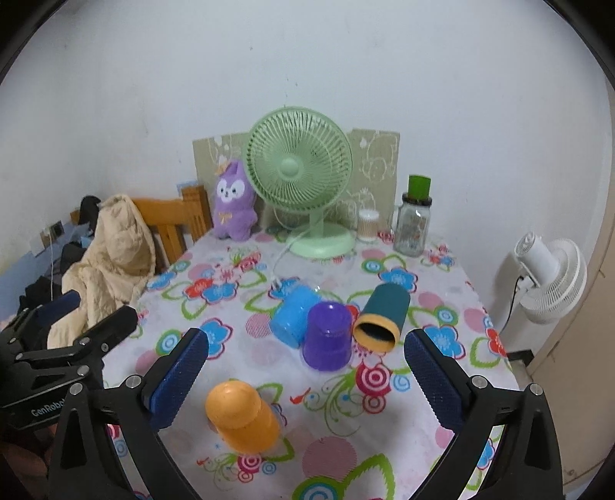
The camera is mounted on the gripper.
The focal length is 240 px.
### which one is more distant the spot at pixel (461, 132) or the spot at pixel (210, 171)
the spot at pixel (210, 171)

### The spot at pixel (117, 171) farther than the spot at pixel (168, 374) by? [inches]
23.7 inches

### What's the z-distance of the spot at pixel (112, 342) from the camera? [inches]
3.9 inches

